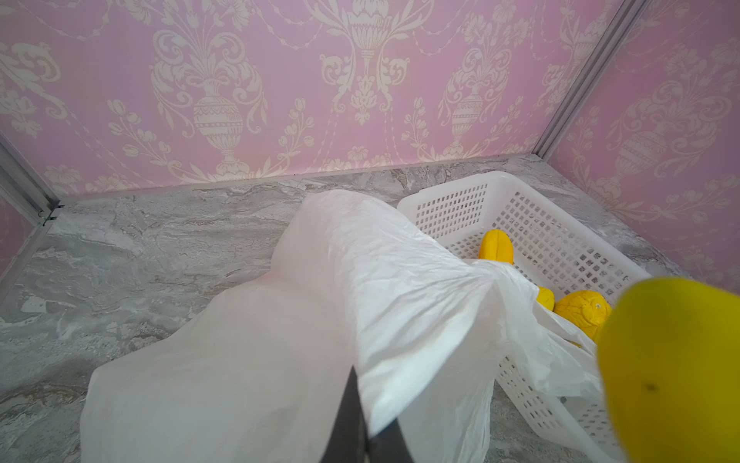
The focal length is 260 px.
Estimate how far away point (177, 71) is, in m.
0.422
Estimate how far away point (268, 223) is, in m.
0.481
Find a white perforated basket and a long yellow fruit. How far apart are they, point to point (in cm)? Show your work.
White perforated basket: pixel (564, 257), depth ≈ 42.2 cm
Long yellow fruit: pixel (497, 248), depth ≈ 43.0 cm
Offset across the image ≈ 10.6 cm
Depth offset = 43.0 − 42.2 = 0.8 cm
Total distance = √(offset across the image² + depth offset²) = √(10.6² + 0.8²) = 10.6 cm
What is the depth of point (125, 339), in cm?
32.4
